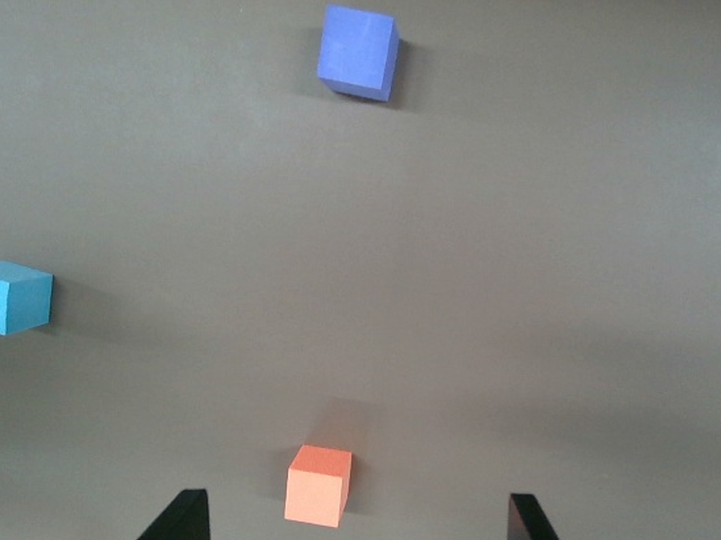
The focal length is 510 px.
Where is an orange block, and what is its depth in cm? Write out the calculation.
Position in the image: (319, 472)
Edges: (311, 523), (323, 448)
Apparent size = √((323 - 311)² + (523 - 448)²) = 76 px
Real size ≈ 8.2 cm
Distance from the camera = focal length × real size / apparent size = 510 × 8.2 / 76 = 55.0 cm
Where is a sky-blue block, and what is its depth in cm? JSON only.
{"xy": [12, 294], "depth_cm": 52.8}
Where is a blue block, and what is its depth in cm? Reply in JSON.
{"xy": [359, 45], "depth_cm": 44.2}
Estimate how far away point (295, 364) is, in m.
0.581
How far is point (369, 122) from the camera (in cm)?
51.5
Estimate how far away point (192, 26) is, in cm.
50.8
